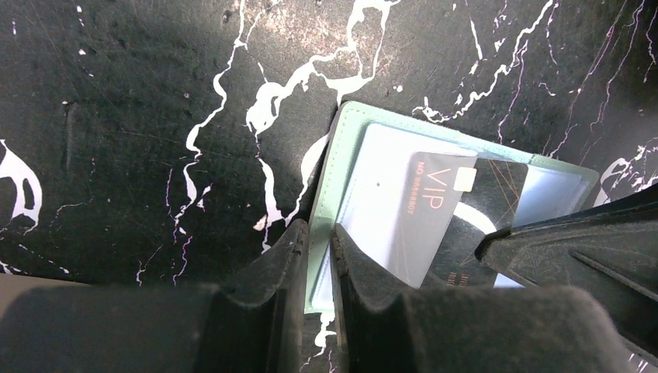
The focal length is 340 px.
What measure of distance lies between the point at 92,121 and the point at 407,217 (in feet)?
0.44

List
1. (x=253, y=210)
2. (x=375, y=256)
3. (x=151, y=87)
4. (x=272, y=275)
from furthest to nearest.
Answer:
(x=375, y=256), (x=253, y=210), (x=151, y=87), (x=272, y=275)

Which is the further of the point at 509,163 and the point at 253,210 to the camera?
the point at 509,163

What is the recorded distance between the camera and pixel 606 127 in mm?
189

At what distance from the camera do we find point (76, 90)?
110 millimetres

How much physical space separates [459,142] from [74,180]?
16.1 cm

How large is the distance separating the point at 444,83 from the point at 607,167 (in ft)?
0.44

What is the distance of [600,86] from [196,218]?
21.5 centimetres

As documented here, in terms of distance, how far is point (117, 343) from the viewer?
30mm

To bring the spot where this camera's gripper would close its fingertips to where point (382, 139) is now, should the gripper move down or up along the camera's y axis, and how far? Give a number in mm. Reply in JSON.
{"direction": "up", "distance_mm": 39}

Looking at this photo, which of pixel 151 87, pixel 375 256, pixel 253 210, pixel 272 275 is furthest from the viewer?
pixel 375 256

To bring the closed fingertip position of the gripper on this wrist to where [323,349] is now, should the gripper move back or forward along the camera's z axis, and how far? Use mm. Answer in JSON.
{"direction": "forward", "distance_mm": 35}

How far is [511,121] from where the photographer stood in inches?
6.59

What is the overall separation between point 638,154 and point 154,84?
27.1cm

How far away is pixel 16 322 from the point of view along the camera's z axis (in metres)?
0.03

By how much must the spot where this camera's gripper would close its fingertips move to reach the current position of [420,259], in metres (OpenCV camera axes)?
(0.052, 0.018, 0.022)

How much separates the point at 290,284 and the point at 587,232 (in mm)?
133

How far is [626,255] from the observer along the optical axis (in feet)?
0.46

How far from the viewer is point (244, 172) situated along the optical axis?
0.14 metres

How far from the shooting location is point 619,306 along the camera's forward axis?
0.14 meters

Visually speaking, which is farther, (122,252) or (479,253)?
(479,253)

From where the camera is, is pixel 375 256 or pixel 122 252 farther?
pixel 375 256

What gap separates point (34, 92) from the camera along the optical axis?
4.19 inches

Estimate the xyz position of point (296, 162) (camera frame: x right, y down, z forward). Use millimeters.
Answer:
(-11, -11, 141)

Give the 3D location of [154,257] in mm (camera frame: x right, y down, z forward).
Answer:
(-69, 28, 138)

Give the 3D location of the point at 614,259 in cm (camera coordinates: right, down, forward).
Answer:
(12.4, 3.0, 14.1)

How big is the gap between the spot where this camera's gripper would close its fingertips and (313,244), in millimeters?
10
